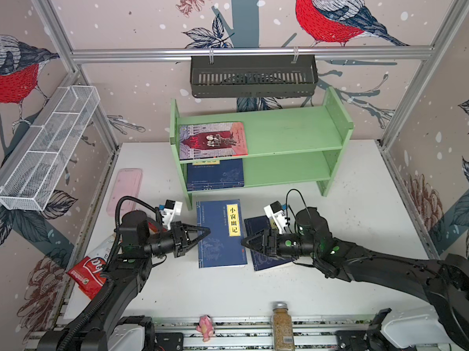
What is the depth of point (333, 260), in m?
0.628
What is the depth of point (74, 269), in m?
0.854
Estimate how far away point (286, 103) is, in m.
1.135
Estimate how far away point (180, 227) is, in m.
0.721
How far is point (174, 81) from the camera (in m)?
1.036
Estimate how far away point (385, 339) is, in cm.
63.5
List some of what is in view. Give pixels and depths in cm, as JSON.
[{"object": "pink Hamlet book", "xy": [198, 140], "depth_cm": 84.2}, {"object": "white wire mesh basket", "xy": [45, 154], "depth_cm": 77.6}, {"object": "black hanging basket", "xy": [235, 76], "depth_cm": 107.6}, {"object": "spice jar", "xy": [282, 330], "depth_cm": 72.7}, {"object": "aluminium rail", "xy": [237, 344], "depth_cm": 76.4}, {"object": "green wooden shelf", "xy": [294, 144], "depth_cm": 86.1}]
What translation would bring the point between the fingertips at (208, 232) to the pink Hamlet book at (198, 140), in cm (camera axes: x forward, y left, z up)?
7.0, 3.7, 25.6
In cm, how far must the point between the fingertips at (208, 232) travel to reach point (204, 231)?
1.6
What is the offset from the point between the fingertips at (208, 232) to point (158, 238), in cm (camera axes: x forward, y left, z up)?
-6.3, 11.9, 0.0
